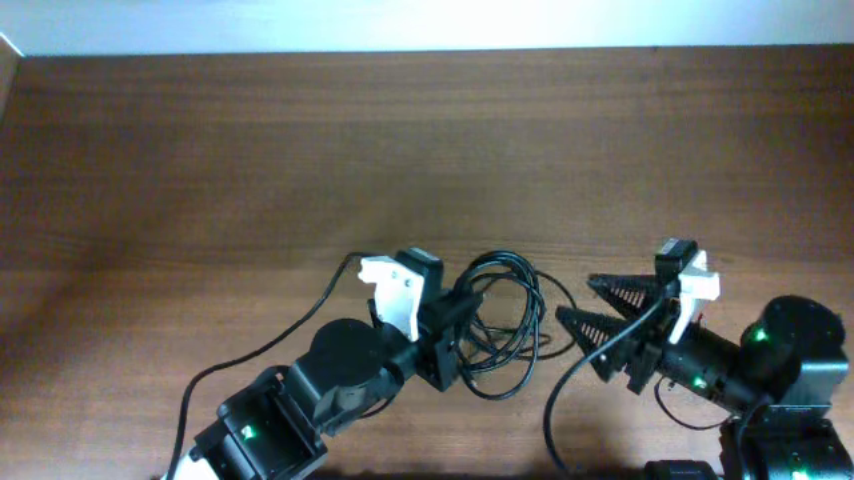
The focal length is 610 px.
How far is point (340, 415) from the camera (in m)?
0.510
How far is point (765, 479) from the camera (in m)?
0.461
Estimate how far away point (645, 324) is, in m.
0.543
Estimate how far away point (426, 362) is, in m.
0.561
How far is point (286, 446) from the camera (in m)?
0.480
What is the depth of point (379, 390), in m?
0.532
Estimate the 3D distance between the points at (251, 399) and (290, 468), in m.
0.064
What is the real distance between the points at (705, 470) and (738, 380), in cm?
22.8
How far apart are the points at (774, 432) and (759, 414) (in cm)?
3.6
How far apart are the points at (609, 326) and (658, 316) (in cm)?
4.8
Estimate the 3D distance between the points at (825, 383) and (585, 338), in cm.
19.6
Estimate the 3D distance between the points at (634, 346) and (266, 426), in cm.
31.9
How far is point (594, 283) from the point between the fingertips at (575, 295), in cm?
3.4
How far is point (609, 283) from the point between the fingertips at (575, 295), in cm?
3.9
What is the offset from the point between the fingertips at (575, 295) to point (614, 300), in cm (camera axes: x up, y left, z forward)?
-0.7, -4.4, 1.5
